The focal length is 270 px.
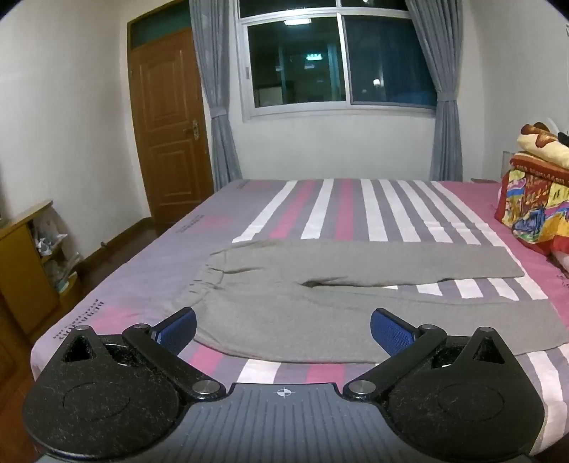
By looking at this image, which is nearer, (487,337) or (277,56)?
(487,337)

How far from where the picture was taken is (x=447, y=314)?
45.0 centimetres

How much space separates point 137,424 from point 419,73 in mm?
2502

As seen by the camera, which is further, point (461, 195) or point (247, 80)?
point (247, 80)

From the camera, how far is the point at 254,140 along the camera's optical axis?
215.5 centimetres

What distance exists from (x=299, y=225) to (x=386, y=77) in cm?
178.5

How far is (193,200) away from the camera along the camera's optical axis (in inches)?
97.46

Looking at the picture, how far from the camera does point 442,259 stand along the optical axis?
625 millimetres

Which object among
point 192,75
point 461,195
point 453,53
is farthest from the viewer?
point 192,75

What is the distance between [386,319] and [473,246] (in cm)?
74.2

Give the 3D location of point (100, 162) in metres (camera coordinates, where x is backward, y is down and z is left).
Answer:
(-1.947, -0.787, 1.758)

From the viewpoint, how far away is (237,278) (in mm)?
639

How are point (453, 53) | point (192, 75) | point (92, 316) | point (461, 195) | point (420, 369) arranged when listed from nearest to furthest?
point (420, 369)
point (92, 316)
point (461, 195)
point (453, 53)
point (192, 75)

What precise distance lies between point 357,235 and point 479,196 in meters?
0.838

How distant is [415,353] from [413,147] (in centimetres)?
230.0

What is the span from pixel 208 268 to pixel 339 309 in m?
0.371

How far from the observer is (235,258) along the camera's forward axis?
0.730 meters

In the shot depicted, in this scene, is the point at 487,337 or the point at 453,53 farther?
the point at 453,53

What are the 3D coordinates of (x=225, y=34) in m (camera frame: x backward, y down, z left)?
(-1.658, -1.785, 0.518)

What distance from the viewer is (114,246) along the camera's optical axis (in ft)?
7.168

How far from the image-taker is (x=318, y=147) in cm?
209.7

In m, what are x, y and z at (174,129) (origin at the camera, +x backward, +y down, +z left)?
(-2.171, -1.105, 1.070)

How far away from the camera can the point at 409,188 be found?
123.9 centimetres
